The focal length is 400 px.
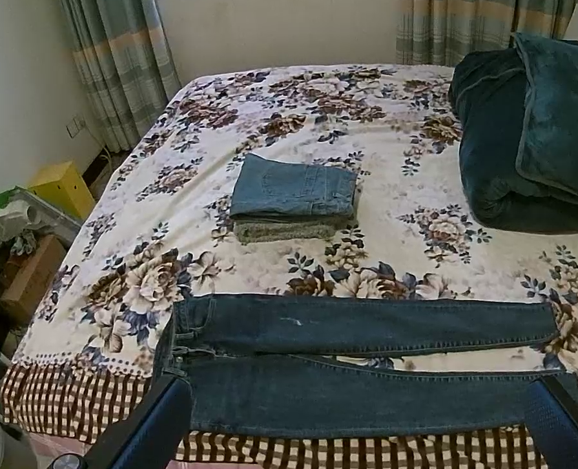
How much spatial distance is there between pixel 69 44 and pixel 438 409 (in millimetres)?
2691

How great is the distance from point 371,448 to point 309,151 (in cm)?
94.9

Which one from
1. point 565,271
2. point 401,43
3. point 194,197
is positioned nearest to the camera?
point 565,271

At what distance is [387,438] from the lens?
652 mm

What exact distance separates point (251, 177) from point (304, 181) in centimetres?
14.4

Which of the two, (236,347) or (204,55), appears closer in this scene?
(236,347)

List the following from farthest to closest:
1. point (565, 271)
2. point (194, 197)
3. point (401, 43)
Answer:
point (401, 43) → point (194, 197) → point (565, 271)

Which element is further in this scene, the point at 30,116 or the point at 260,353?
the point at 30,116

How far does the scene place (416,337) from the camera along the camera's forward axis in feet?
2.578

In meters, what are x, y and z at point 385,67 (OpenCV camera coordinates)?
(0.425, -0.796, 1.718)

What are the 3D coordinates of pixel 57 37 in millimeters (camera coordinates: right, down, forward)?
(-1476, -1218, 1922)

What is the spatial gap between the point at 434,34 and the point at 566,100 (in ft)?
3.543

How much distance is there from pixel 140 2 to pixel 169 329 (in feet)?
6.230

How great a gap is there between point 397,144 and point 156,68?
1.619 meters

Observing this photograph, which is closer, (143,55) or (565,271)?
(565,271)

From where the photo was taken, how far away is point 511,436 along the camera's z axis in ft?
1.917

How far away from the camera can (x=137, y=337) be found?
0.894 m

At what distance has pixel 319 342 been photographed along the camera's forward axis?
812 mm

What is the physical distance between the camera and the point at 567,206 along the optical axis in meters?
0.860

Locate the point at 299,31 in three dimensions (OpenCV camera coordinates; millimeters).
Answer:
(17, -1085, 1927)

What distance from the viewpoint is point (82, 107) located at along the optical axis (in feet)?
7.526

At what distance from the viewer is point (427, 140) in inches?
50.12

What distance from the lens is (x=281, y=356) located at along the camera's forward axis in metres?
0.810
